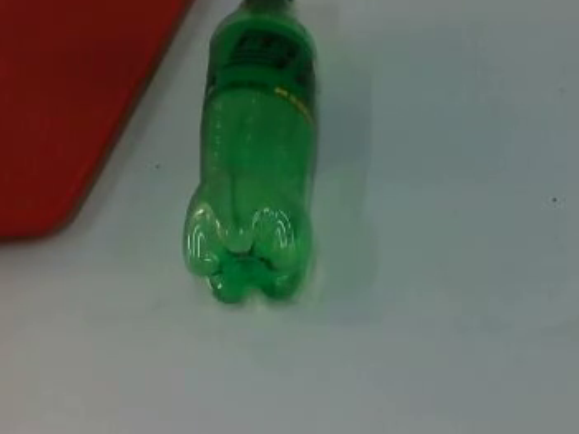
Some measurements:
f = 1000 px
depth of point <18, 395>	477 millimeters
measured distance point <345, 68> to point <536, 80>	115 millimeters
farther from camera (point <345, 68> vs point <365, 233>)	point <345, 68>
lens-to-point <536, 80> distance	587 millimeters
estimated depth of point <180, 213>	546 millimeters
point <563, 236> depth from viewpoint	504 millimeters
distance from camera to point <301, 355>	472 millimeters
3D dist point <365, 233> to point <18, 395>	186 millimeters
